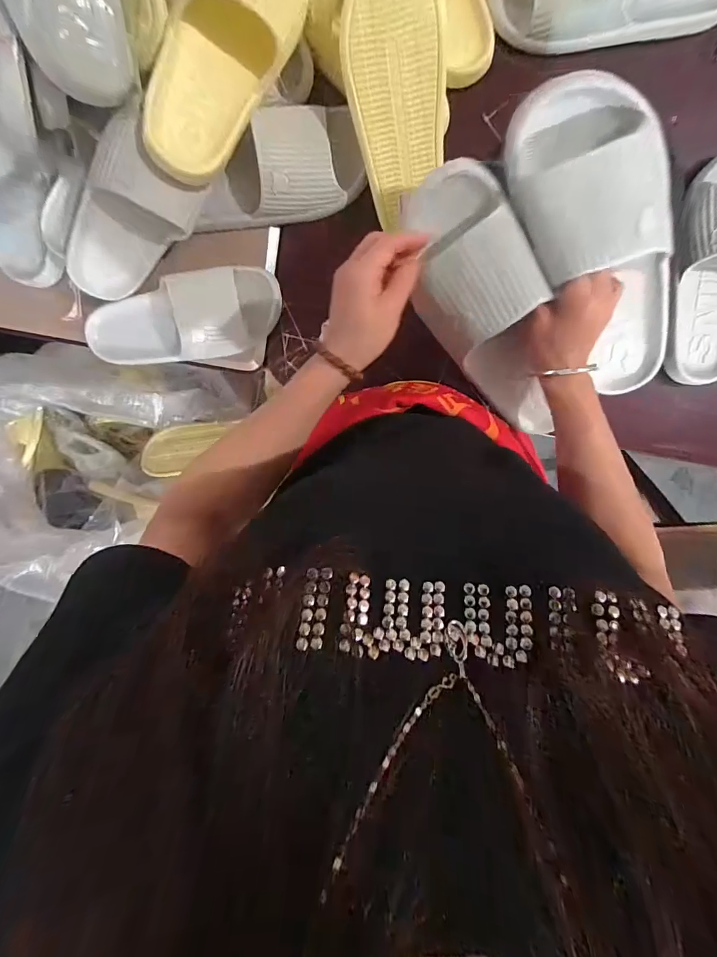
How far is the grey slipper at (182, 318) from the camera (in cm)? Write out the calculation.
Edges: (90, 313), (276, 323)
Physical size parallel to the image plane ≈ 23.0 cm
Size in pixels = sqrt((276 - 90)^2 + (323 - 313)^2) = 186 px
Focal length ≈ 400 px
Depth = focal length * physical size / size in pixels = 400 * 23.0 / 186 = 49.5 cm
